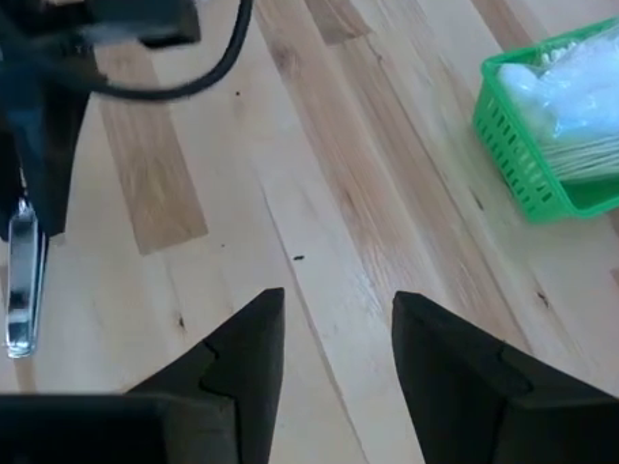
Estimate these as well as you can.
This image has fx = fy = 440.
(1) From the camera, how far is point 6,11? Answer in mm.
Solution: Its depth is about 162 mm.
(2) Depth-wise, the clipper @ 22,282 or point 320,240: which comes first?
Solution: The clipper @ 22,282 is the nearer one.
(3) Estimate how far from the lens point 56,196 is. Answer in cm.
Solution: 19.6 cm, roughly.
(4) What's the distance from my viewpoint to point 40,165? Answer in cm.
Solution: I'd estimate 18.3 cm.
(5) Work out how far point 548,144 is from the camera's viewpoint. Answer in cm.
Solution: It's roughly 27.3 cm from the lens.
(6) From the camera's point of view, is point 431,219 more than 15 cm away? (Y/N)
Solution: Y.
